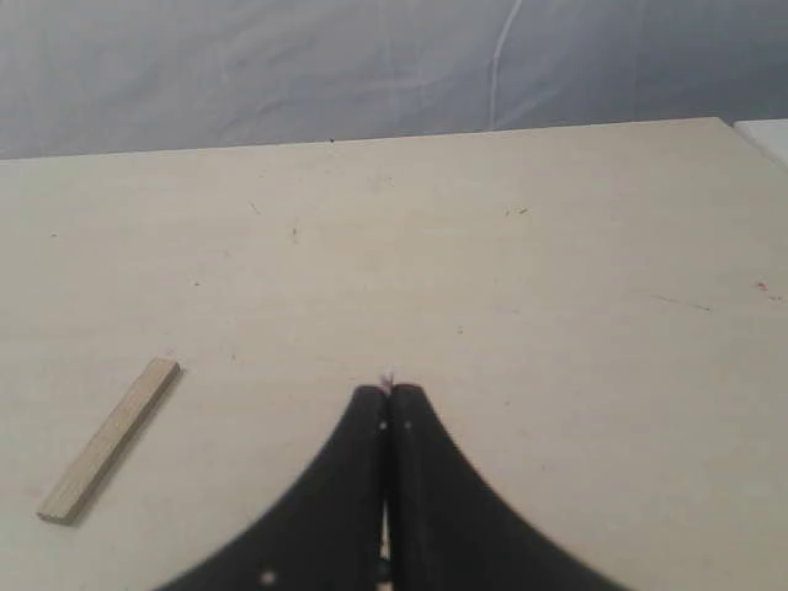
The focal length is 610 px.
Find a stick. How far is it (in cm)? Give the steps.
Pixel: (110, 438)
Endpoints: (52, 522), (169, 359)
Size in the image = √((169 - 52)² + (522 - 359)²) = 201 px
Real size ≈ 11.3 cm
Distance from the camera = focal length · real size / size in the image = 610 · 11.3 / 201 = 34.3 cm
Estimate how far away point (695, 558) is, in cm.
27.4
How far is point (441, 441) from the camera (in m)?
0.09
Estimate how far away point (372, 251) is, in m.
0.49
